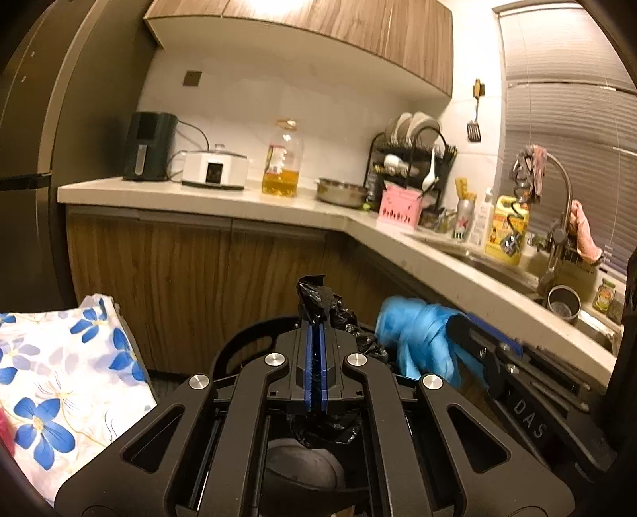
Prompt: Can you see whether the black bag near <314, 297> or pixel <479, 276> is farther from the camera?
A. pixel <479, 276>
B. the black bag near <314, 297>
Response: A.

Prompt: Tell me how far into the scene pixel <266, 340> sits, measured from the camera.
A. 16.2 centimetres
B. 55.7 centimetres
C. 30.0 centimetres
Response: C.

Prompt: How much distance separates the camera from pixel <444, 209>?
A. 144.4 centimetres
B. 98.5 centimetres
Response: B.

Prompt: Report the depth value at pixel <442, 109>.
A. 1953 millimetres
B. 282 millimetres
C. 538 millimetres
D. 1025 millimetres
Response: D.

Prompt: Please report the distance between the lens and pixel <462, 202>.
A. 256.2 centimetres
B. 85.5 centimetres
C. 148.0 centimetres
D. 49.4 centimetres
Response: B.

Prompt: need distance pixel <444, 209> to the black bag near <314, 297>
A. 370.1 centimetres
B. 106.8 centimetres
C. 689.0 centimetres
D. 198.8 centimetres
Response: B.

